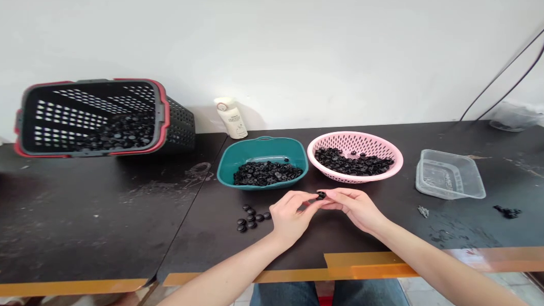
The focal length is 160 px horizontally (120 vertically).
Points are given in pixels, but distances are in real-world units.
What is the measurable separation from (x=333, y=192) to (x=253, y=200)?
8.92 inches

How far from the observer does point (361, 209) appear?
23.6 cm

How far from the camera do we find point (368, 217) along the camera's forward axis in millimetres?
236

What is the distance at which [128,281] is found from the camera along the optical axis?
11.87 inches

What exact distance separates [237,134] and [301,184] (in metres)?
0.336

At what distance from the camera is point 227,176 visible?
1.364ft

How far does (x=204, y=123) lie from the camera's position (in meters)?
0.664

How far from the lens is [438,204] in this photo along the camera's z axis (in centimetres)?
31.9

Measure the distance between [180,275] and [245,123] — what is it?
0.578 m

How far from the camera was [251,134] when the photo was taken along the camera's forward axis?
0.676 meters

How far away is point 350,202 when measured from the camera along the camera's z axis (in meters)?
0.243

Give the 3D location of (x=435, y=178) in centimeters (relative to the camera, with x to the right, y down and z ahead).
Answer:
(44.3, 9.2, 37.5)

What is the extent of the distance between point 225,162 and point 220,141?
25.4 cm

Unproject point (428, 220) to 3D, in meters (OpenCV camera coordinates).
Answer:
(0.340, 0.196, 0.294)

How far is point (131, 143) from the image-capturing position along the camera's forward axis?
51.6 centimetres

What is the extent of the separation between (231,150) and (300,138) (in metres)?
0.311

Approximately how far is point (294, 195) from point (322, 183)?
9.25 inches

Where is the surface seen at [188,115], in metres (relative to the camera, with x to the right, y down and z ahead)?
(-0.268, -0.157, 0.588)
